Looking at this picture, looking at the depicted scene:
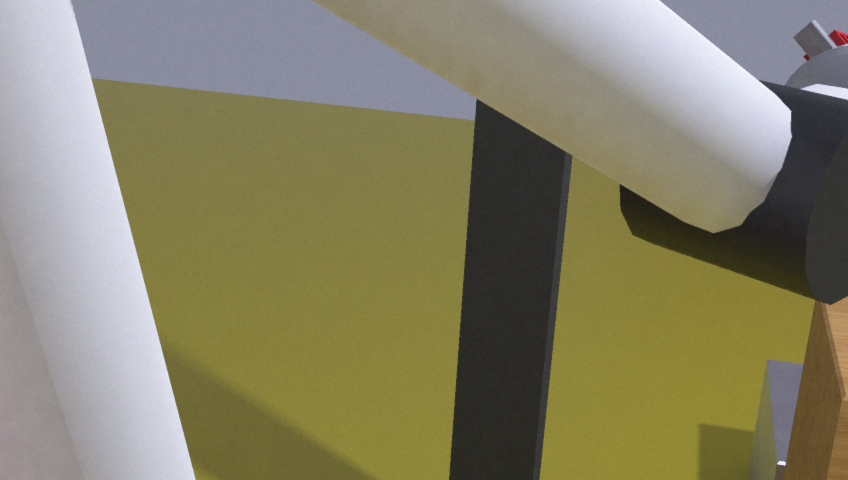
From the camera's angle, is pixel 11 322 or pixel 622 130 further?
pixel 622 130

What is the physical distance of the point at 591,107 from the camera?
1.187ft

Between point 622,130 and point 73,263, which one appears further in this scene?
point 622,130

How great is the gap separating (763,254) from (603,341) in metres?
2.511

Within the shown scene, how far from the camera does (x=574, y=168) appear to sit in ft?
14.006

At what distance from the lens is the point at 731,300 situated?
3.201 m

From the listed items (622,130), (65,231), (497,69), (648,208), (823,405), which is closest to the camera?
(65,231)

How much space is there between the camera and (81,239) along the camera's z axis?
0.273 meters

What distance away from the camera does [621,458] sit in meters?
2.397

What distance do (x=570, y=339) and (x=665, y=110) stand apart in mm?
2567

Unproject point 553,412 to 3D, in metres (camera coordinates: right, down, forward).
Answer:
(0.273, 0.363, 2.561)

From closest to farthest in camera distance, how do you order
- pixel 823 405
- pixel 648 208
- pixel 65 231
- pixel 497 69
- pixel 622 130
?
1. pixel 65 231
2. pixel 497 69
3. pixel 622 130
4. pixel 648 208
5. pixel 823 405

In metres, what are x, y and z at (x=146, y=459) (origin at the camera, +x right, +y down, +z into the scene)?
(-0.070, 0.055, 0.305)

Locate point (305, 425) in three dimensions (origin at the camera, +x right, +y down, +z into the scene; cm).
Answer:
(-23.9, 37.4, 245.0)

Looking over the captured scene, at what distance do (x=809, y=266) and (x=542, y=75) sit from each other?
0.139 metres

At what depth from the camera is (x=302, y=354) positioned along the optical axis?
2754mm

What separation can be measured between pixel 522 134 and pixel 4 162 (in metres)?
1.403

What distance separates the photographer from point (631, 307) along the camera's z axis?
3.119 m

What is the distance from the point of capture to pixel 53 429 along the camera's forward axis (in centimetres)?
28.5

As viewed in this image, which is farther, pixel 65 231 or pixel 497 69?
pixel 497 69

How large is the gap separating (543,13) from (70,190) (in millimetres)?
137

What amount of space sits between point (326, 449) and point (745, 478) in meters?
0.813

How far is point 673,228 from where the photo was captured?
0.458 metres
